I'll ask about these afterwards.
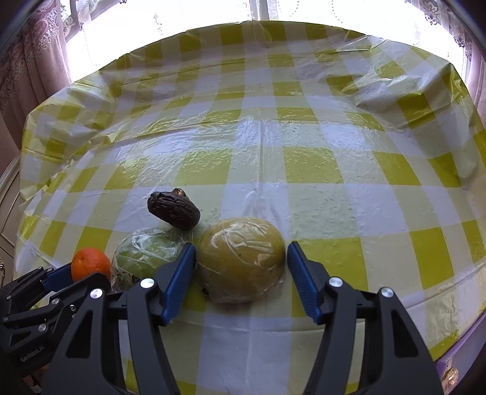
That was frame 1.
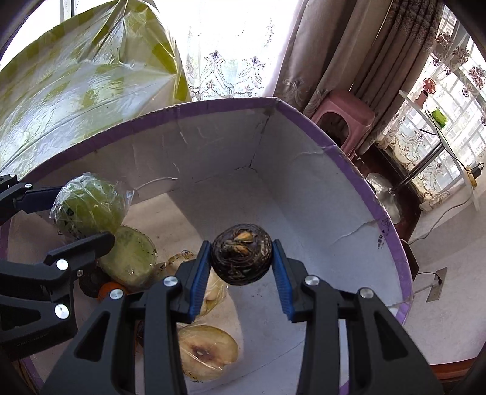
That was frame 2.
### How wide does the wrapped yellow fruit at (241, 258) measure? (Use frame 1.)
Approximately 54 mm.

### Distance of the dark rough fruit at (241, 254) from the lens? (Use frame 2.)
Approximately 102 mm.

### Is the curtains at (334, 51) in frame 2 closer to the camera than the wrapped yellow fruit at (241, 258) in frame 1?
No.

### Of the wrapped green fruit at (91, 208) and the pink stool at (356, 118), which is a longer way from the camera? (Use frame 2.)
The pink stool.

